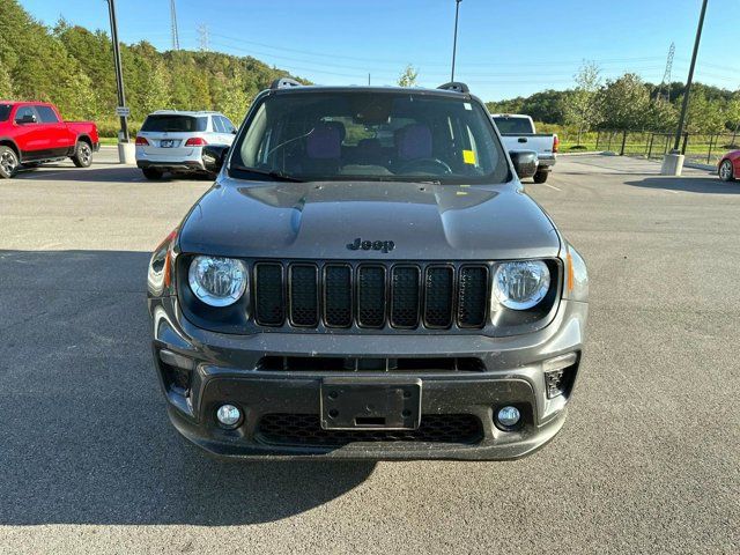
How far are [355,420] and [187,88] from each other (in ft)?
280

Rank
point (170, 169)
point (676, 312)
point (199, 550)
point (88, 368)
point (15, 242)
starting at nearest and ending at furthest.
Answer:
point (199, 550) < point (88, 368) < point (676, 312) < point (15, 242) < point (170, 169)

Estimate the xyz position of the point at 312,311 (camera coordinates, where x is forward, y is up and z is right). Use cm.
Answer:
(210, -14, -23)

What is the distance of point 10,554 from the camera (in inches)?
83.0

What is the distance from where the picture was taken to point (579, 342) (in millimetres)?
2219

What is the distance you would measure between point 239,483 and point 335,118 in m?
2.28

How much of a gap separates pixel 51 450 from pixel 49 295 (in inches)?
112

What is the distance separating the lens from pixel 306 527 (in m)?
2.30

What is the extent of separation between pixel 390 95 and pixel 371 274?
2.01m

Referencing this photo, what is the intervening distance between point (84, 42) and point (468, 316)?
8526 centimetres

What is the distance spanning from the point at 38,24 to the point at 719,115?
7765 cm

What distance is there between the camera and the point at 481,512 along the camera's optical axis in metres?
2.41

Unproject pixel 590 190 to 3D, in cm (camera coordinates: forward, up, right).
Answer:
(1482, 244, 616)

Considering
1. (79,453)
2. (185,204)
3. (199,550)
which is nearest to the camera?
(199,550)

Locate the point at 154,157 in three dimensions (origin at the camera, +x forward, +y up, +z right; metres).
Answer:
(13.29, 3.00, -5.40)

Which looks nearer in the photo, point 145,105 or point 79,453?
point 79,453

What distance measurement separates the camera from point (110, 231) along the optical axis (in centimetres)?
793

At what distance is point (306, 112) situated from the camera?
11.7ft

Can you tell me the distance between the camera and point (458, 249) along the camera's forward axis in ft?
6.86

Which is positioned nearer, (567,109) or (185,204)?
(185,204)

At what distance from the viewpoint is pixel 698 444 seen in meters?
2.94

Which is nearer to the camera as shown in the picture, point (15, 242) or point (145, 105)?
point (15, 242)

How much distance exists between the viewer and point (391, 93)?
3672mm
